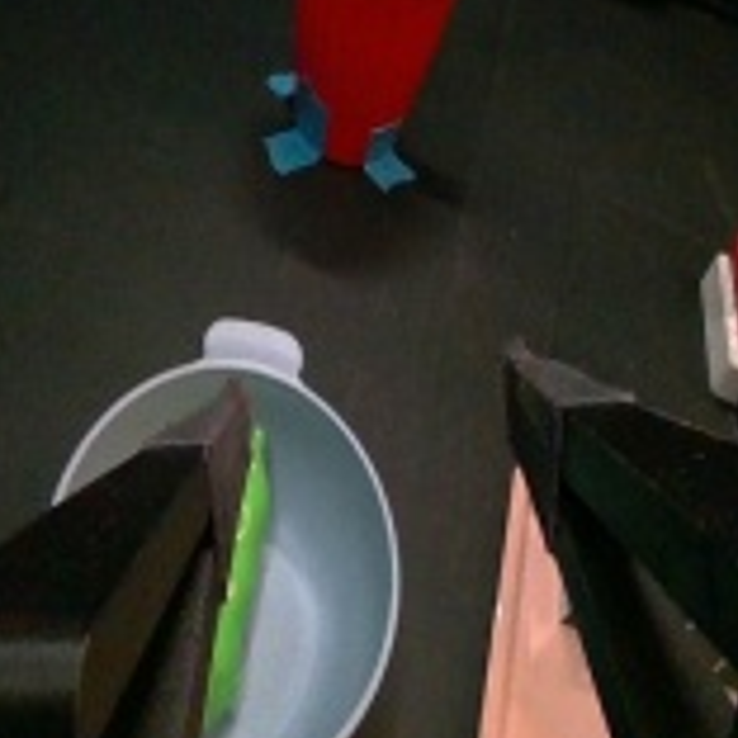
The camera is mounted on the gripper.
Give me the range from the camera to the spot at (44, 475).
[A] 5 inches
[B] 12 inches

[B] 12 inches

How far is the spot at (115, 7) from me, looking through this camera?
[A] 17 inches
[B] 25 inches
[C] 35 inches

[A] 17 inches

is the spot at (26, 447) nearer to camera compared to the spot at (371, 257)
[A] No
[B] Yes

[B] Yes

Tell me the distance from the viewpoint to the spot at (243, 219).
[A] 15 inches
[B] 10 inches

[A] 15 inches

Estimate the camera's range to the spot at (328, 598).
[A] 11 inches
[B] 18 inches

[A] 11 inches

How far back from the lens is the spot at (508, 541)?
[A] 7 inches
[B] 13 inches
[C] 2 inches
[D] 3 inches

[B] 13 inches

